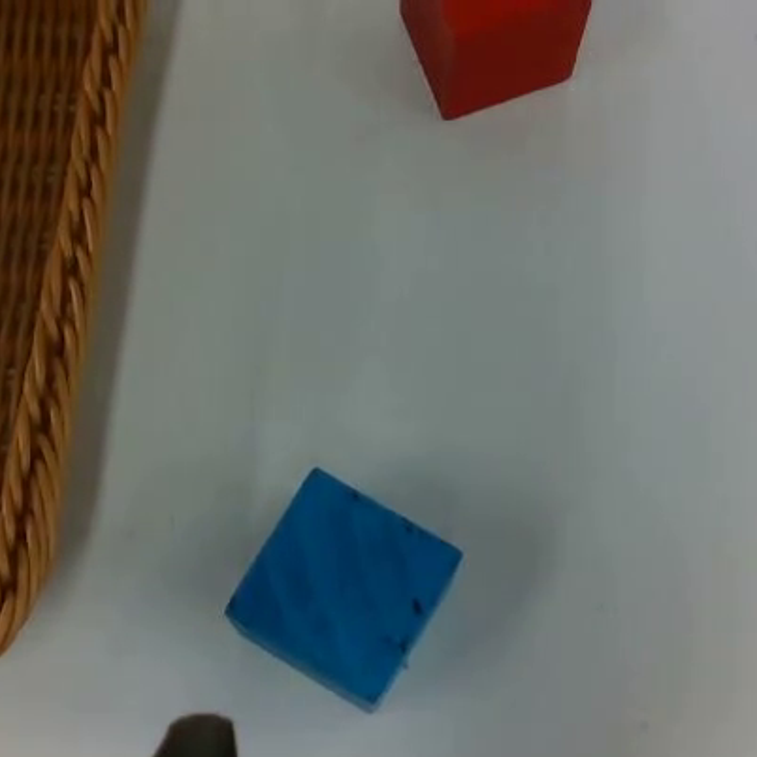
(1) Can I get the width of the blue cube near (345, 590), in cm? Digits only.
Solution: 5.0
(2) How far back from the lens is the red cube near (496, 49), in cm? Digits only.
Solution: 37.6
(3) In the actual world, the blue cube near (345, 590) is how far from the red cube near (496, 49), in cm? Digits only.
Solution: 18.8
